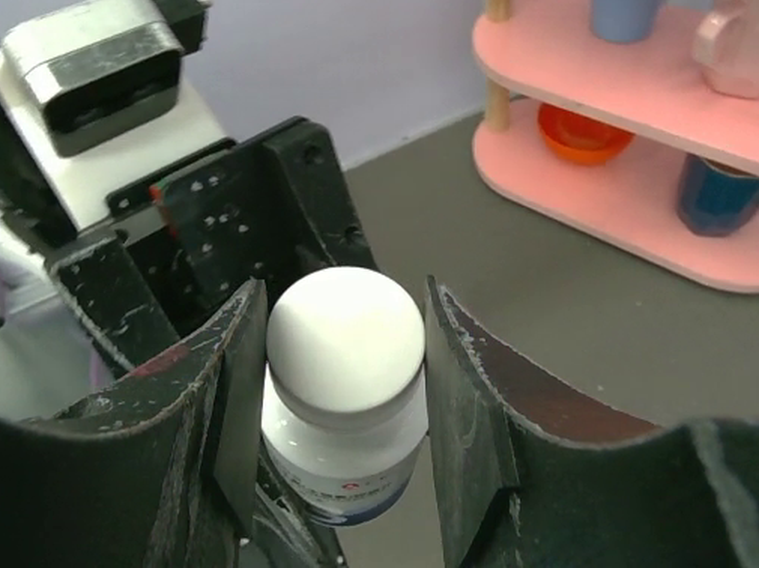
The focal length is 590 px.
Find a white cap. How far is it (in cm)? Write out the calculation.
Pixel: (346, 331)
Endpoints: (345, 268), (345, 415)
Size in the image = 415 - 268 = 147 px
True size ≈ 3.6 cm
Distance = focal length × true size / size in the image = 590 × 3.6 / 147 = 14.4 cm
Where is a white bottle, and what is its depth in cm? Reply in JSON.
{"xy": [343, 410], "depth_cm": 12.9}
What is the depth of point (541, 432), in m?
0.06
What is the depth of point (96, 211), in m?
0.19
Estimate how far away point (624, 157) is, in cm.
70.5
